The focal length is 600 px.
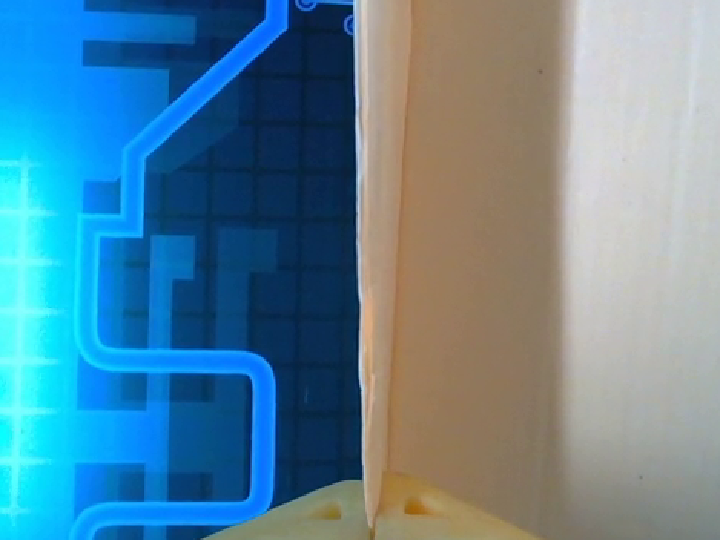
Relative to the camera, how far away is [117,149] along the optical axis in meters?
0.46

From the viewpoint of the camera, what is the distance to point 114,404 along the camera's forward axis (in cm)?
45.2

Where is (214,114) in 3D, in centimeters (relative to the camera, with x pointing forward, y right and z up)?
(47.0, -11.3, 12.1)

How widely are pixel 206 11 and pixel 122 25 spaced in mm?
66

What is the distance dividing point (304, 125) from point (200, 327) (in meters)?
0.18

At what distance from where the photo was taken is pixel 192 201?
1.525 feet

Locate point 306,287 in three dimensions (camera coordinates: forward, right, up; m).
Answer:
(0.465, -0.042, -0.014)

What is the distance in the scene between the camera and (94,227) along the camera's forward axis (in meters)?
0.46

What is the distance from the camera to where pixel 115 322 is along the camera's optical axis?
456mm

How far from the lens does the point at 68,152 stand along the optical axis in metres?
0.46

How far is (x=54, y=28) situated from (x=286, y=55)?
0.588 feet

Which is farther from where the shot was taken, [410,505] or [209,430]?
[209,430]

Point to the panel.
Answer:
(565, 232)

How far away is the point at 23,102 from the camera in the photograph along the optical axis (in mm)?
462

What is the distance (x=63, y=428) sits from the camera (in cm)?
44.9

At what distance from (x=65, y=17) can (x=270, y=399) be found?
0.34 m

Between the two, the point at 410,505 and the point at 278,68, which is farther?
the point at 278,68
